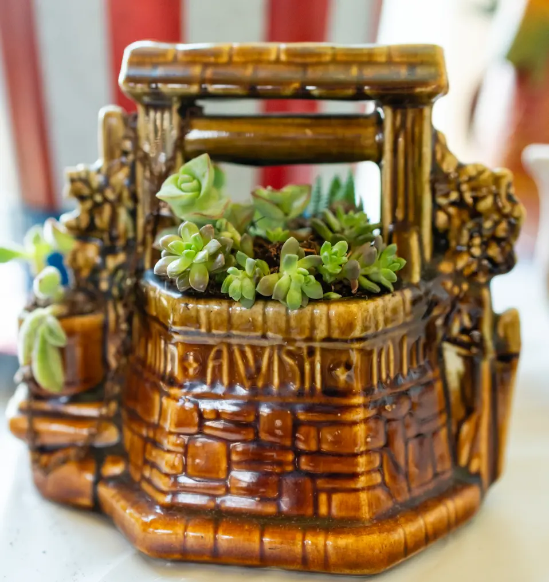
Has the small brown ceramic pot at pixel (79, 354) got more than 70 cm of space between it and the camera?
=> no
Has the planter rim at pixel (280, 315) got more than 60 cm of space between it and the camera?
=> no
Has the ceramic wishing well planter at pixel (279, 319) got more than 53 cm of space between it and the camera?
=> no
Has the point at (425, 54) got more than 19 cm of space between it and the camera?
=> yes
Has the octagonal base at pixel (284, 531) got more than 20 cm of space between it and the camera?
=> yes
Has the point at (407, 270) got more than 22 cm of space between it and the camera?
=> yes
